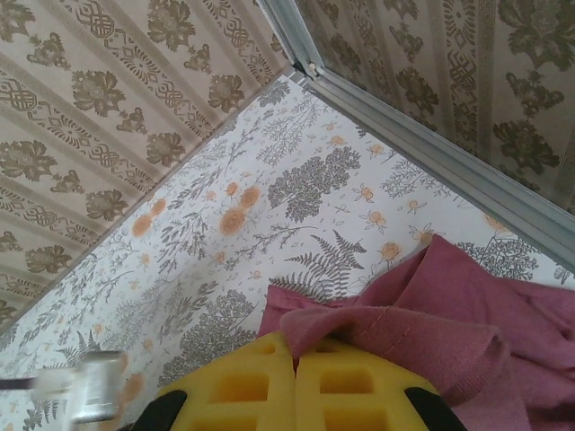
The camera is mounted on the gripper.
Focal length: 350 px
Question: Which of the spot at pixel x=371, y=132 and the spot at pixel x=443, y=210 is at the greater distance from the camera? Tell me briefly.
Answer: The spot at pixel x=371, y=132, by depth.

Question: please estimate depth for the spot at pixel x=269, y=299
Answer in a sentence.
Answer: Its depth is about 40.3 centimeters.

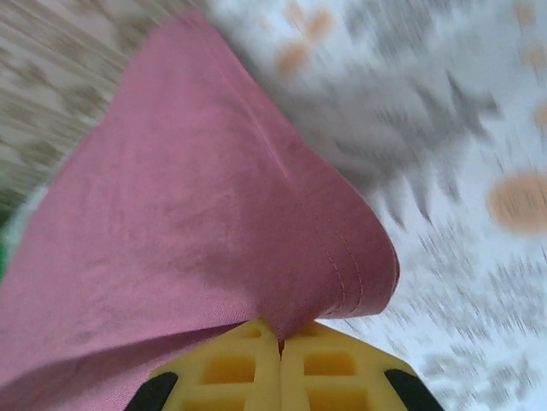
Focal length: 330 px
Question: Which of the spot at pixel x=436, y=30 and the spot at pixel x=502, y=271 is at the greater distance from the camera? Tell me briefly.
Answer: The spot at pixel x=436, y=30, by depth.

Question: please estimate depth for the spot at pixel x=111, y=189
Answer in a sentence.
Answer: Its depth is about 37.9 centimeters.

